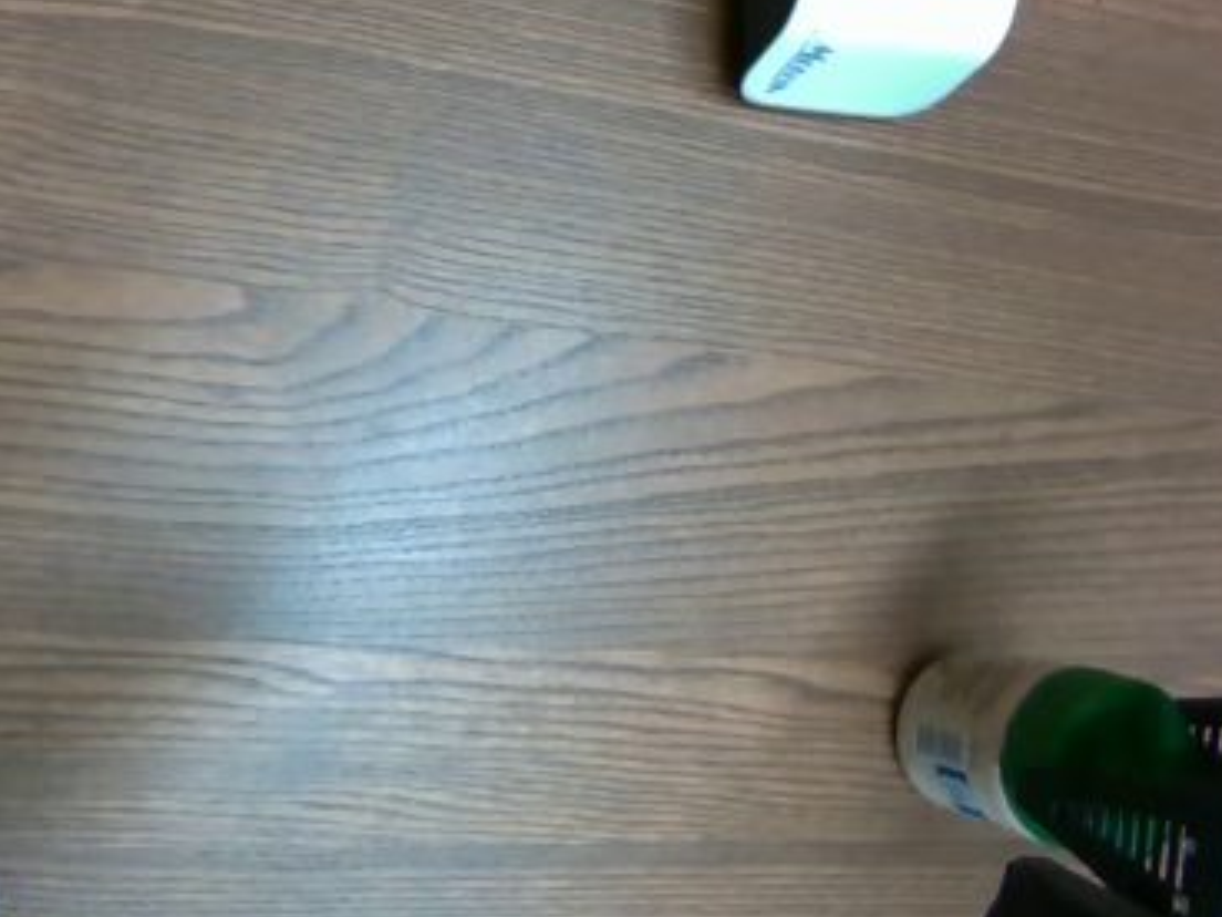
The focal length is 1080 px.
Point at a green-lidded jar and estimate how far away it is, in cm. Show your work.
Pixel: (994, 715)
Opposite edges: (898, 734), (1188, 770)
Size in pixels = √((1188 - 898)² + (770 - 734)²) = 292 px
Actual size ≈ 10.4 cm
Distance = focal length · actual size / size in pixels = 1080 · 10.4 / 292 = 38.5 cm
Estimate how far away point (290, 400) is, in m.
0.379
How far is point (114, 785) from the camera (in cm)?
36.2
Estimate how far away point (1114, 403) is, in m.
0.479
